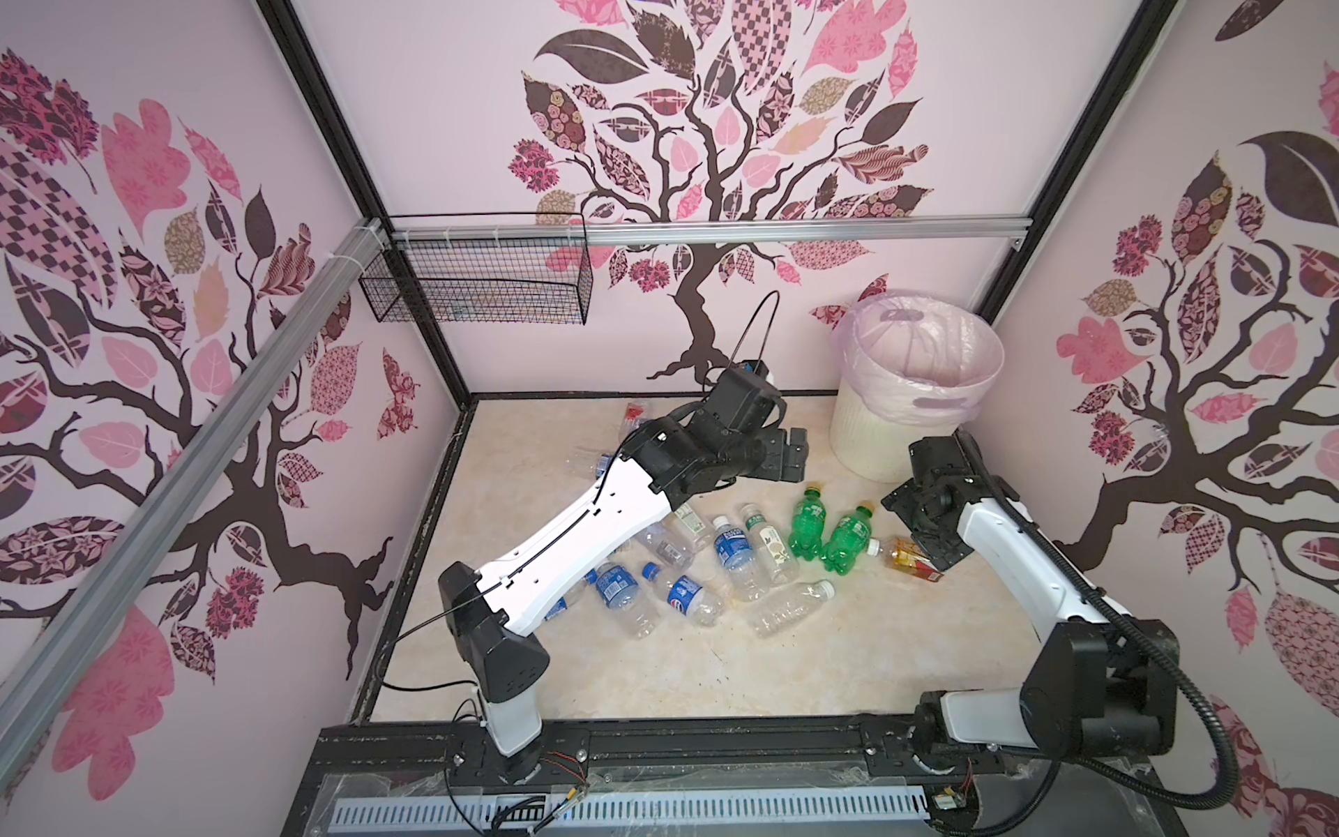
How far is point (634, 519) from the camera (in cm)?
47.6
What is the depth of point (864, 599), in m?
0.911
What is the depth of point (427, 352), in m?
1.112
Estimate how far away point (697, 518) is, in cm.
95.1
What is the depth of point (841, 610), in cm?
89.9
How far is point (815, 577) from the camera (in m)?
0.930
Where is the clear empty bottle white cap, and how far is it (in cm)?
(791, 602), 89.3 cm
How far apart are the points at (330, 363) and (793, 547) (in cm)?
83.8
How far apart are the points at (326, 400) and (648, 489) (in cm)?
63.8
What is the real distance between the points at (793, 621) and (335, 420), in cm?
83.7
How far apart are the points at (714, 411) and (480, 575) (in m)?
0.268
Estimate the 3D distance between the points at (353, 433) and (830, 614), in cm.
87.9
